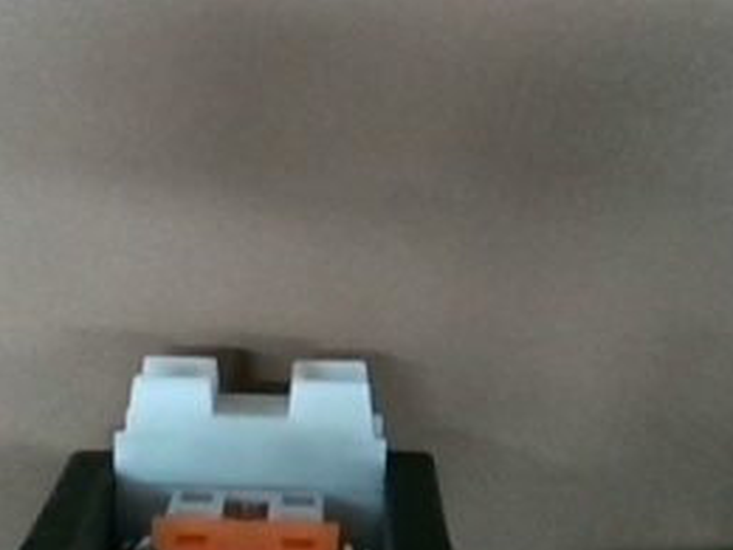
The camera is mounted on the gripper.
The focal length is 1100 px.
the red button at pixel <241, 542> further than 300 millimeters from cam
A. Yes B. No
B
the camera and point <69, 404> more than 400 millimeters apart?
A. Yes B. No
B
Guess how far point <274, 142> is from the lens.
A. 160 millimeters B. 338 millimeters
A
